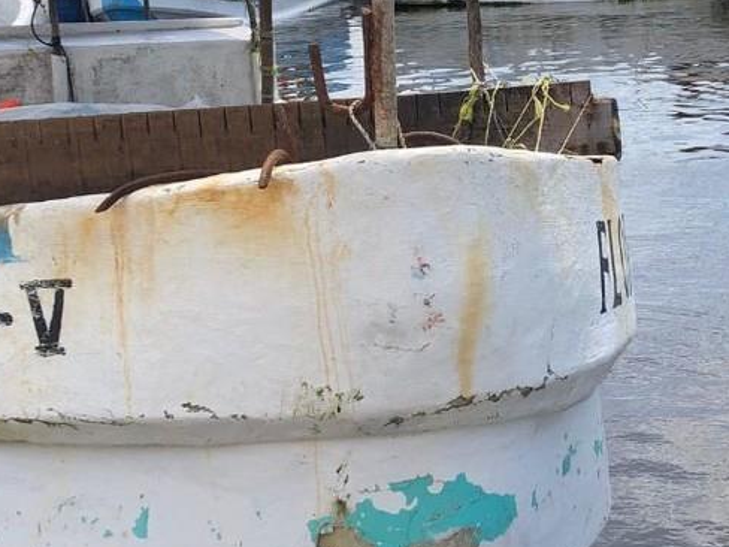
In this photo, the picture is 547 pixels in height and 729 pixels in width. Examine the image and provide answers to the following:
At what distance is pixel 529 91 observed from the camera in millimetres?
4281

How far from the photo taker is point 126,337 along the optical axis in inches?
112

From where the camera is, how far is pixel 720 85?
625 inches

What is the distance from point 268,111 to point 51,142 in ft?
1.97

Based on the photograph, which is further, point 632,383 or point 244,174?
point 632,383

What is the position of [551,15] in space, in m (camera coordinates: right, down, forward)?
(3.45, -4.76, 25.85)

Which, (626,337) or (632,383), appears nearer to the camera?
(626,337)

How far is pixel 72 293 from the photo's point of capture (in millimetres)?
2906

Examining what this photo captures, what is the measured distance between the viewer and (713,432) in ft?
18.9

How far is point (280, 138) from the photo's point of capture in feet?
13.7

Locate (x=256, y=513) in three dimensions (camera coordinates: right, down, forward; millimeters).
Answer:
(-208, 471, 2850)

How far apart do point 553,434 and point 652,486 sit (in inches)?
95.5

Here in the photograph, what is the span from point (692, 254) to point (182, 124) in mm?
5066

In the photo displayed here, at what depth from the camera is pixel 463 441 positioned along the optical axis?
283cm

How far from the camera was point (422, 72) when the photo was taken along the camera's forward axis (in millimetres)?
19314

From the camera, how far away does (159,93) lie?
703 cm

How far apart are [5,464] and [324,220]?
97 cm

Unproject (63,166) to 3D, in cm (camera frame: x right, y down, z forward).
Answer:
(-81, -29, 402)

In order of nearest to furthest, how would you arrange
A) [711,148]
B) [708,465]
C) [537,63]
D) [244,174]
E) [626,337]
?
[244,174] < [626,337] < [708,465] < [711,148] < [537,63]

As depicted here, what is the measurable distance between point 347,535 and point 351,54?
20.0 m

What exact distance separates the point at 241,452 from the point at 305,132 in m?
1.70

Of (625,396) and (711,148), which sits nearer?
(625,396)

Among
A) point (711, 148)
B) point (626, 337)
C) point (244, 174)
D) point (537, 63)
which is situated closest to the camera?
point (244, 174)
